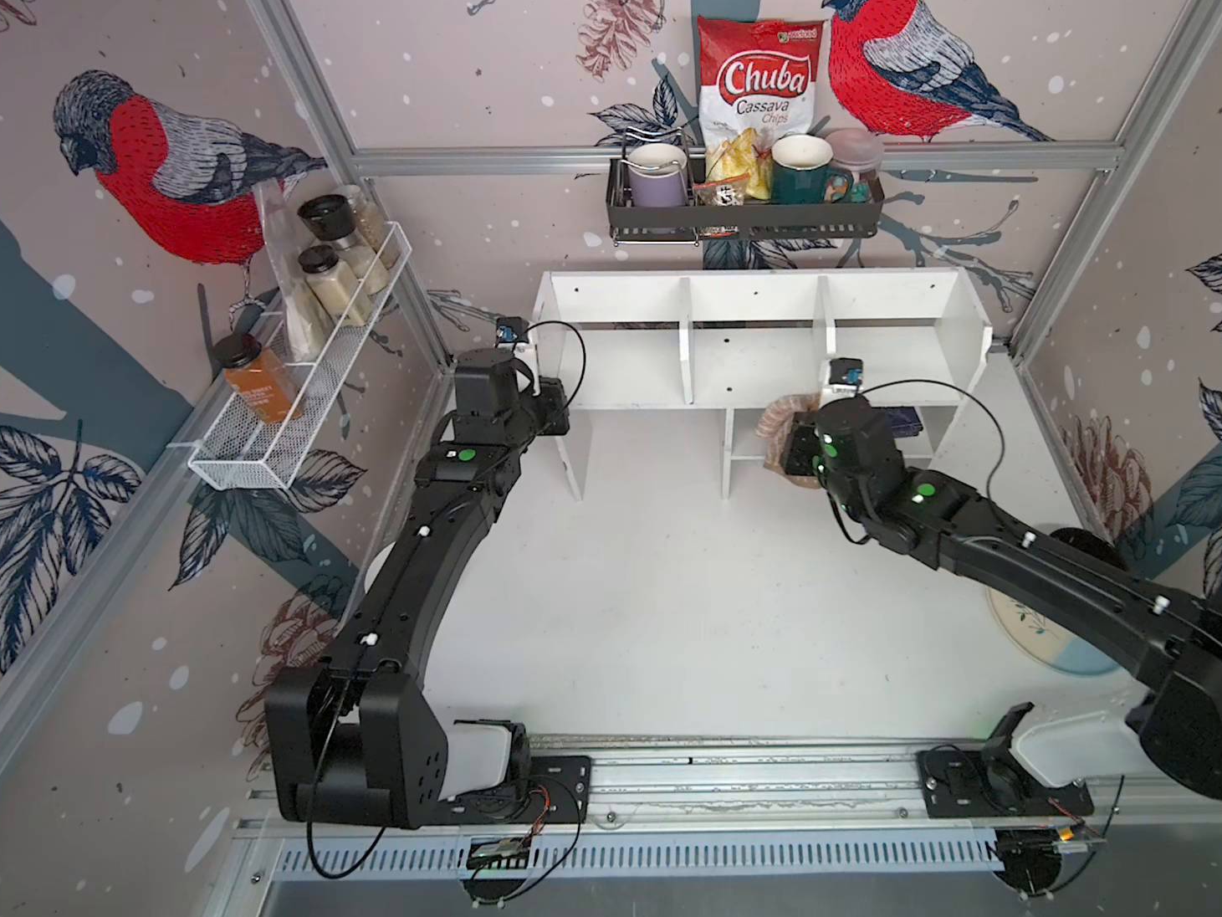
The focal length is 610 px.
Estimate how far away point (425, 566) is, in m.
0.486
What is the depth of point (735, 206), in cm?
86.2
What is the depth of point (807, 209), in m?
0.852
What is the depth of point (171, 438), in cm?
64.2
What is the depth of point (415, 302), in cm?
114.3
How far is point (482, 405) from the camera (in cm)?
60.4
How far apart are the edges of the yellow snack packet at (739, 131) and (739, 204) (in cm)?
9.5
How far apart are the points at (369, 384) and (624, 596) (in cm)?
56.6
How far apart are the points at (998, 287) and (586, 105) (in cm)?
85.0
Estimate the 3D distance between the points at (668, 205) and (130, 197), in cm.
58.3
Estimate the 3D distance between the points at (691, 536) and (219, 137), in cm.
80.8
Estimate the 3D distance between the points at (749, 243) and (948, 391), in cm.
55.2
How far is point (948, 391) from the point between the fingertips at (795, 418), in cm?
19.4
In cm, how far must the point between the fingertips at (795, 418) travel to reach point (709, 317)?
19.8
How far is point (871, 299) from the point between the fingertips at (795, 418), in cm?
21.4
